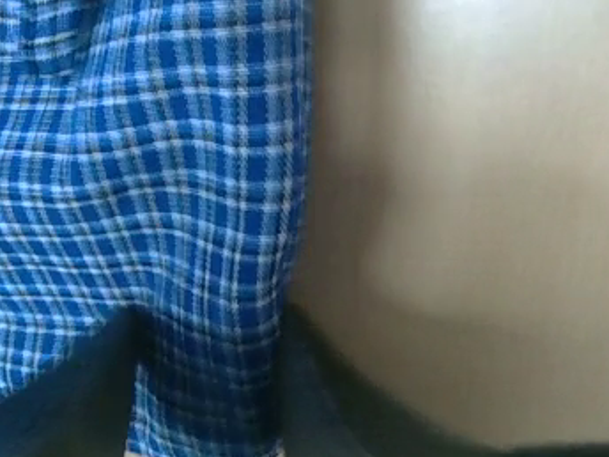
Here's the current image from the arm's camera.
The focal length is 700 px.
Judging by depth only, is the spot at pixel (x=52, y=408) nearer to the viewer than the shirt located at (x=15, y=105)? (Y/N)
Y
Need depth of the spot at pixel (x=441, y=73) from the camera.
Depth: 4.8 in.
Is the spot at pixel (x=236, y=263) more than 8 in from where the picture was taken? (Y/N)
N
Let me know whether the spot at pixel (x=362, y=362) is farther from the camera than 3 in. (Y/N)
Y
What's the depth to the spot at pixel (x=266, y=209)?
About 4.9 in from the camera.
So how far away from us is the spot at pixel (x=393, y=139) in this picture?
Maybe 5.0 in.
